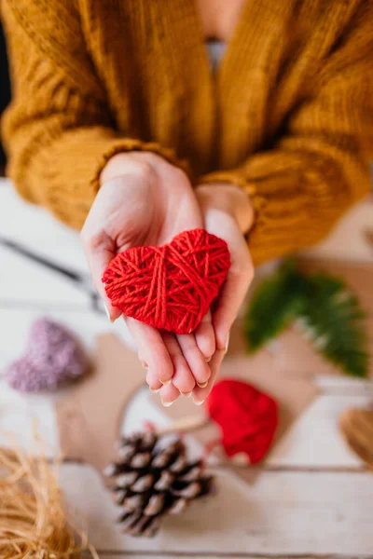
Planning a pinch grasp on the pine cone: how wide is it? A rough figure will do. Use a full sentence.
The span of the pine cone from edge to edge is 3 inches.
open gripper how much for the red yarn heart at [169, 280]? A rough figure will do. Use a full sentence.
The estimated width of the red yarn heart at [169, 280] is 3 inches.
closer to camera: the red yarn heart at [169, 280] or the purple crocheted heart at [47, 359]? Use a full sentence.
For the red yarn heart at [169, 280] versus the purple crocheted heart at [47, 359], closer to the camera is the red yarn heart.
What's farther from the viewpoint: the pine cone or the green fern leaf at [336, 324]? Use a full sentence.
For the pine cone versus the green fern leaf at [336, 324], the deeper object is the green fern leaf.
